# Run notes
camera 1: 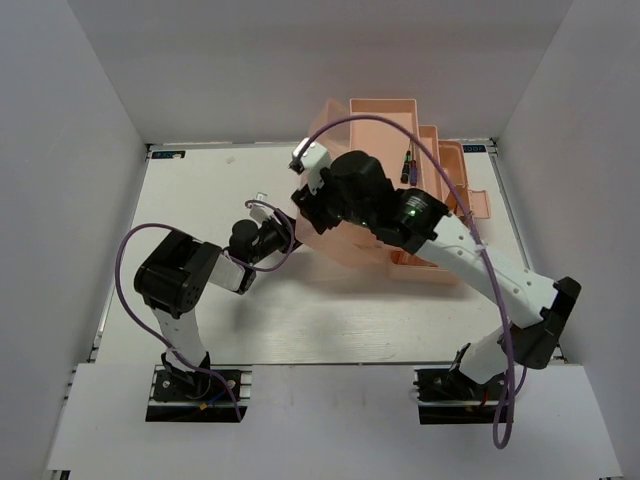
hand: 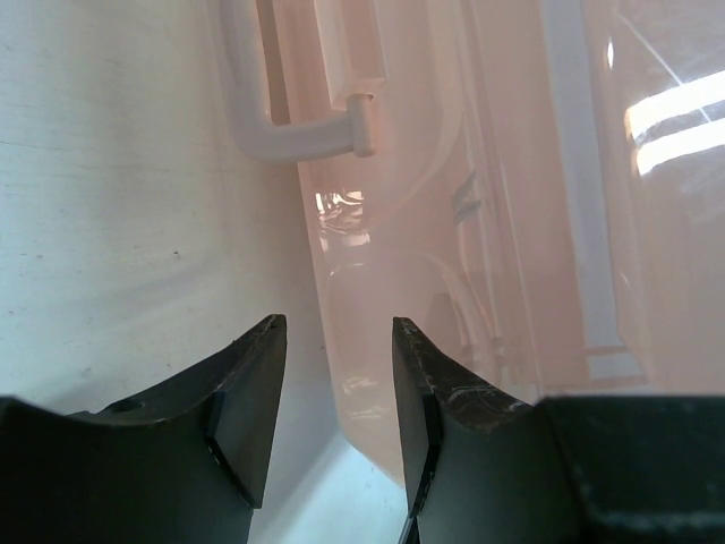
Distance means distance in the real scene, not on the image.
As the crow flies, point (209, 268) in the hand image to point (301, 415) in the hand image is 13.1 cm.
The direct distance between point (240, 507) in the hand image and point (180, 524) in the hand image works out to 2.7 cm.
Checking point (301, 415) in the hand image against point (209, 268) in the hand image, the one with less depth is point (209, 268) in the hand image.
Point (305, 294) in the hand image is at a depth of 33.0 cm.
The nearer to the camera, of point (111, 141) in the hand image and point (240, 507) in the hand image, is point (240, 507) in the hand image.
